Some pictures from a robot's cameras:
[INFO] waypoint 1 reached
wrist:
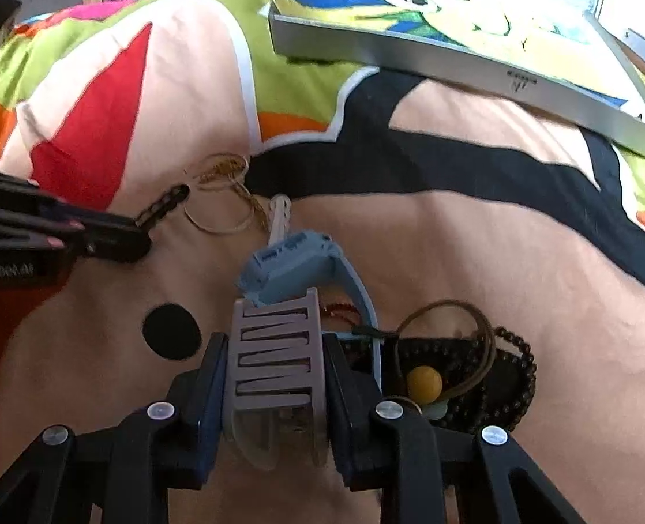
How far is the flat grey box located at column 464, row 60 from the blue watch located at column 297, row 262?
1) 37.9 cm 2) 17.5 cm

2)

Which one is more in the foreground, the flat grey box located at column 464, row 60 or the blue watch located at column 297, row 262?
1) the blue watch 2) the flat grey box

1)

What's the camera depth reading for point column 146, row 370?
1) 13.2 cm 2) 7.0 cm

1)

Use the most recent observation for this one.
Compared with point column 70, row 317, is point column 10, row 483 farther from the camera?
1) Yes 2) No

2)

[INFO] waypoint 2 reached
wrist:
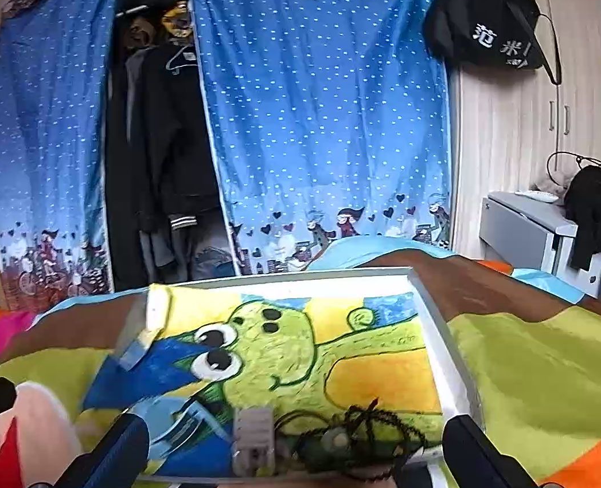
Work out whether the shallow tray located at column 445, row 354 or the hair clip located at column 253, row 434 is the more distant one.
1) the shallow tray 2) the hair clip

1)

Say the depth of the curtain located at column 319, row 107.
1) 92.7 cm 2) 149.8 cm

1)

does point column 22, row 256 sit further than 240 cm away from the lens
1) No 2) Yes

1)

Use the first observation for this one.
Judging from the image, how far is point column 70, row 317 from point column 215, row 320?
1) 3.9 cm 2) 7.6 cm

2)

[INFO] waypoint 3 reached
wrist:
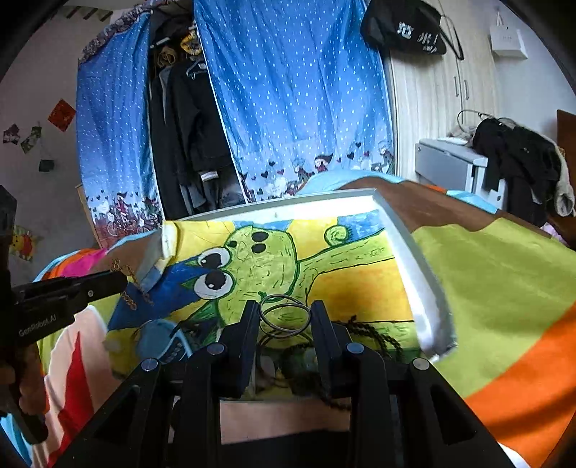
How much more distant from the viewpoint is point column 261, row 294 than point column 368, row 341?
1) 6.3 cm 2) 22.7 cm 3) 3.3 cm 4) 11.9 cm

1)

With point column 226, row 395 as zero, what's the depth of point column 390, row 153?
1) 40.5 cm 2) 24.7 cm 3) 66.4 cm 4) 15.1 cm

3)

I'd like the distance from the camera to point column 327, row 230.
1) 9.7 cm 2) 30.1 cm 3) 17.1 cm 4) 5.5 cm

2)

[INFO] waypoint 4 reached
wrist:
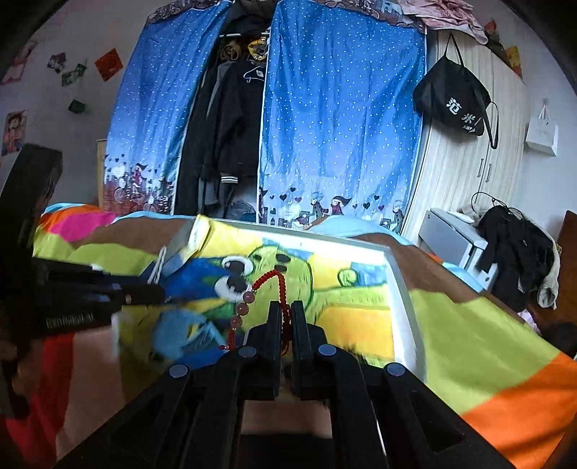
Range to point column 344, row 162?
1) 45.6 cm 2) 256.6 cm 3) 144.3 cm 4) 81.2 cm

4)

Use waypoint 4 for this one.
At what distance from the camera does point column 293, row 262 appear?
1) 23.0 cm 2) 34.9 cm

2)

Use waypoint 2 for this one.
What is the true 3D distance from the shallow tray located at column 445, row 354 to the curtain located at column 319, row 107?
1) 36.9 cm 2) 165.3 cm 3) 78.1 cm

3)

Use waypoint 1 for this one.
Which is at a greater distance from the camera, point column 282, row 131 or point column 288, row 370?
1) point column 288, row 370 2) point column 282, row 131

2)

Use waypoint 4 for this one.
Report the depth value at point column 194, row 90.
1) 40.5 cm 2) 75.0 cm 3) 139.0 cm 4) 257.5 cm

2)

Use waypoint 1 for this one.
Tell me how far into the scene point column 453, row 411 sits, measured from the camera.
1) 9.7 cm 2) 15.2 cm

2)

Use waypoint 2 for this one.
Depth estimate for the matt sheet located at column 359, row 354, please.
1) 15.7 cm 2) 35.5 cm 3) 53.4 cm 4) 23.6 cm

2)

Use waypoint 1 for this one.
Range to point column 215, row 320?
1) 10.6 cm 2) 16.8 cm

2)

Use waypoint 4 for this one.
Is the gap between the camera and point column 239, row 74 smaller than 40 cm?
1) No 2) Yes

1)

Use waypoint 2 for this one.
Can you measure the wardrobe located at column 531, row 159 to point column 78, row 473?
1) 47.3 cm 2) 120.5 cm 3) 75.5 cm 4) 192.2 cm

2)

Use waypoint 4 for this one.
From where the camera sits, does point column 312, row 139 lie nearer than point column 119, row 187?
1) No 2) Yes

2)

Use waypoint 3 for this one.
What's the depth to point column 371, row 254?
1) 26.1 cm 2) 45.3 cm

1)

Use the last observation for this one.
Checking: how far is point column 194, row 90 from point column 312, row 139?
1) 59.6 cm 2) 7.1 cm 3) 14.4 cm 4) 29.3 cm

1)

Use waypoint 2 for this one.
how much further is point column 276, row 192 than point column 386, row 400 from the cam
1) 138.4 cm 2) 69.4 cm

2)

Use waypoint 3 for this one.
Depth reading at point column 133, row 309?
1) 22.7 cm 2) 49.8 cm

1)

